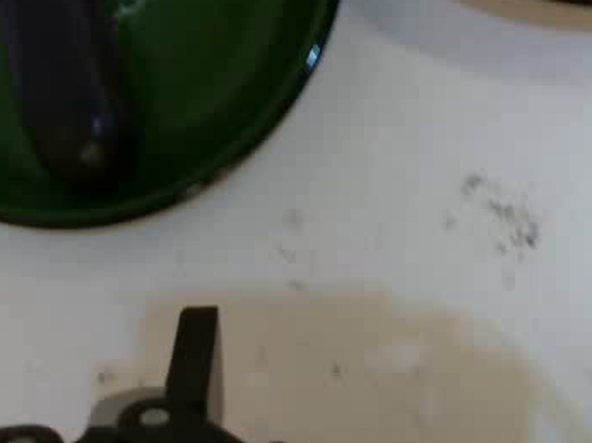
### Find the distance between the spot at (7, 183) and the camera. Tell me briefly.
It's about 418 millimetres away.

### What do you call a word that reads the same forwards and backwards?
A palindrome

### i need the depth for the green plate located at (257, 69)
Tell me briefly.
Looks like 411 millimetres.

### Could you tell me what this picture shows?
A close view of a scuffed white surface with a tan patch, a shiny green dish holding a dark purple, rounded object, and a black gripper at the bottom edge.

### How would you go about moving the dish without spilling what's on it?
Keep it level and lift it slowly.

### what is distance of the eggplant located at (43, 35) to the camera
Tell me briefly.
385 millimetres.

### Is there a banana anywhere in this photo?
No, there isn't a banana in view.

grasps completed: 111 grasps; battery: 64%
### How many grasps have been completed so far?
So far, 111 grasps have been completed.

